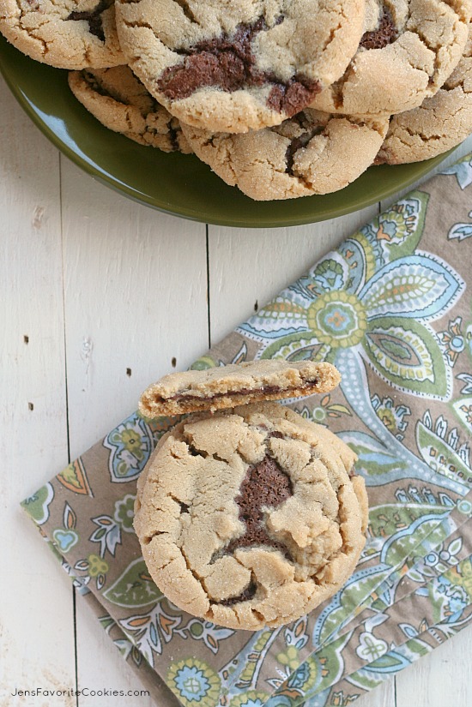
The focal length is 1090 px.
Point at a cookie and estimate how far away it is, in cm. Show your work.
Position in the image: (251, 516)
Edges: (134, 523), (366, 507)
Span in the image = √((366 - 134)² + (523 - 507)²) = 233 px
Real span ≈ 8.5 cm
Distance = focal length × real span / span in the image = 1090 × 8.5 / 233 = 39.8 cm
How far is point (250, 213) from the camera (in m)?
0.41
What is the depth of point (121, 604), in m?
0.43
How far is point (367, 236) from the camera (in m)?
0.44
